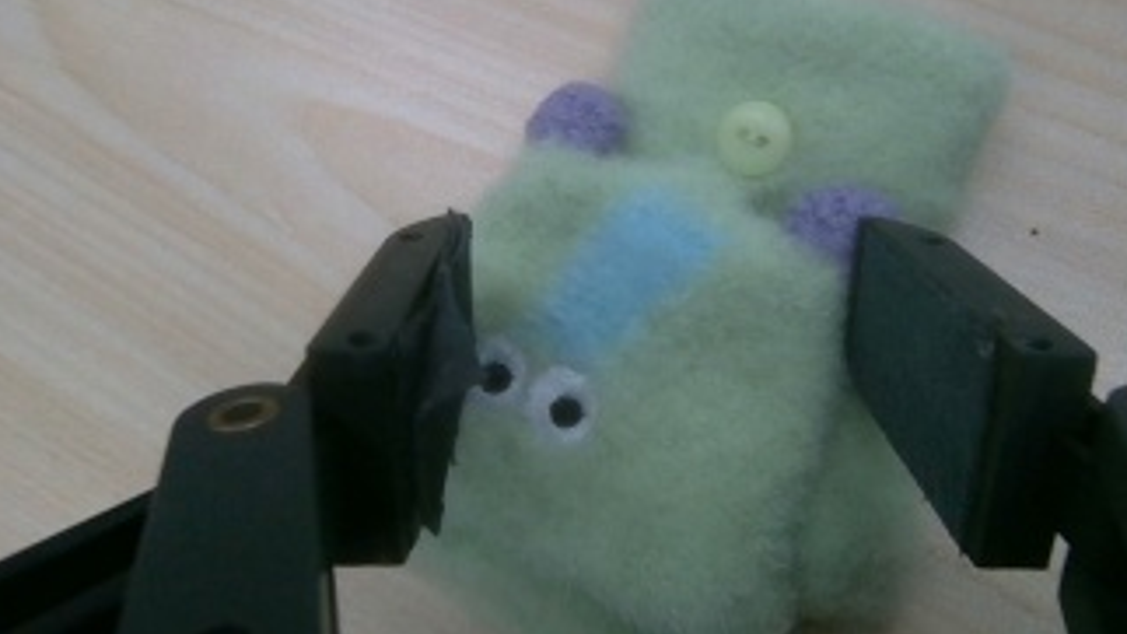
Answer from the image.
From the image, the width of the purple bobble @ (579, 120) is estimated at 14 mm.
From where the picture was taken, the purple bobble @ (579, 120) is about 126 mm away.
